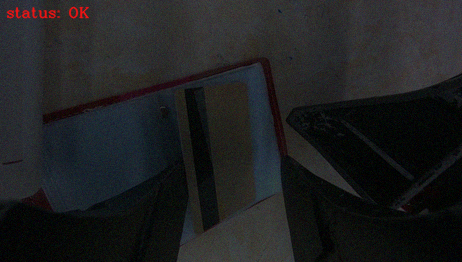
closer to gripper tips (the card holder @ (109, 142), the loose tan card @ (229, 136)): the loose tan card
